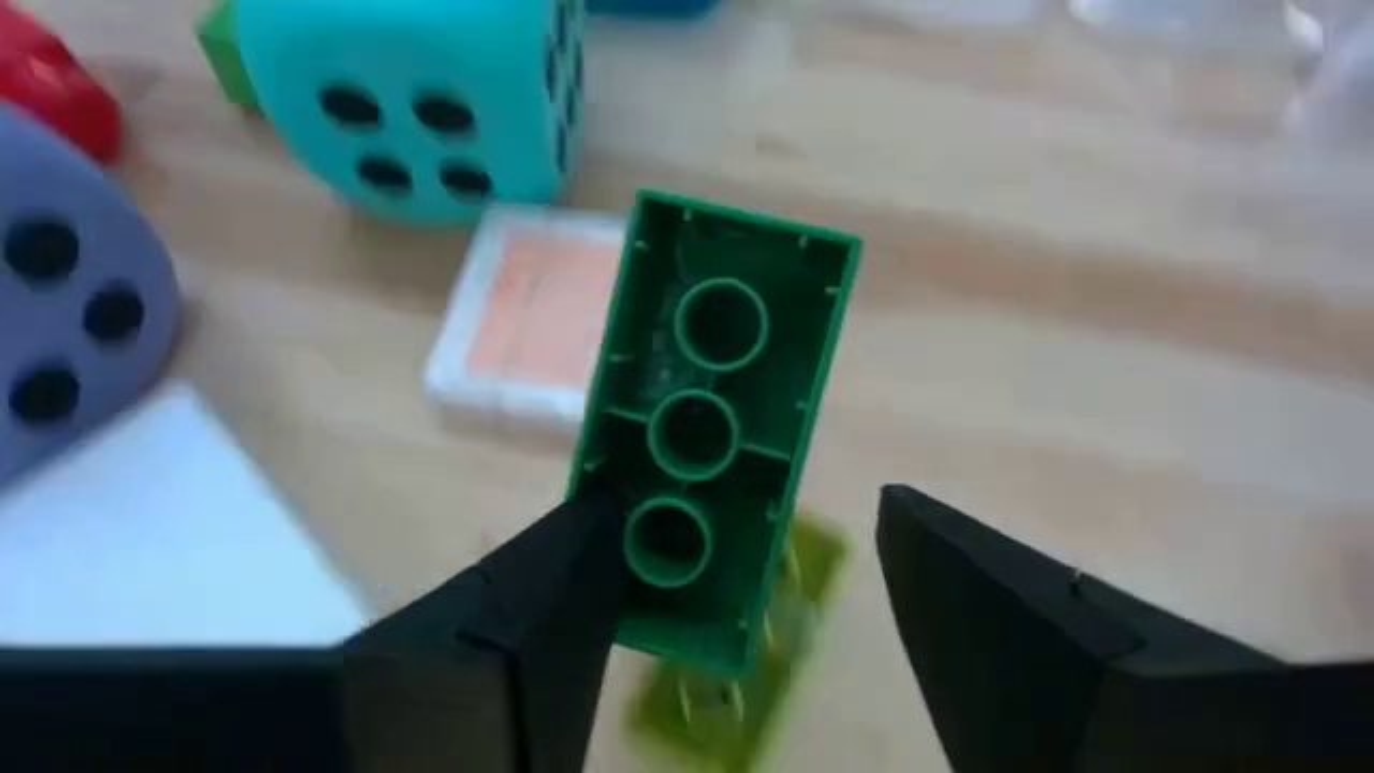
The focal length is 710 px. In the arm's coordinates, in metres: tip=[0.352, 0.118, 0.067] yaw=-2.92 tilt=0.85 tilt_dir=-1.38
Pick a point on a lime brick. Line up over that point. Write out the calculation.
Lime brick: pixel (731, 698)
Going straight down, the gripper lands at: (759, 508)
Gap right in the image ≈ 0.000 m
Gap up in the image ≈ -0.023 m
Image right, in the arm's axes = (cos(yaw), sin(yaw)) = (cos(-2.92), sin(-2.92)) = (-0.976, -0.220)
Image up, in the arm's axes = (-sin(yaw), cos(yaw)) = (0.220, -0.976)
Move = gap right × image right + gap up × image up = 0.000 × (-0.976, -0.220) + (-0.023) × (0.220, -0.976) = (-0.005, 0.022) m
Goal = tip + move = (0.352, 0.118) + (-0.005, 0.022) = (0.347, 0.140) m
Distance to move = √((-0.005)² + 0.022²) = 0.023 m
Lined up before moving (within 0.02 m)? 0.023 ≥ 0.02, so no
